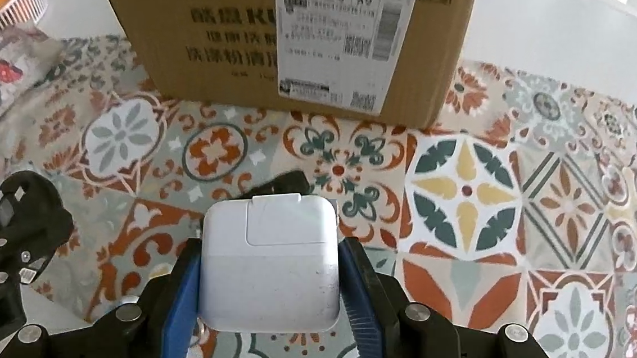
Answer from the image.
1. When the patterned tile cloth at <549, 205> is moved to the white charger, does it go right or left in the photo?
left
2. Would getting the white charger to the patterned tile cloth at <549, 205> involve moving it closer to the camera or farther from the camera?
farther
3. Is the white charger narrow enough to fit between fingers with a 70 mm opening? True or false?
true
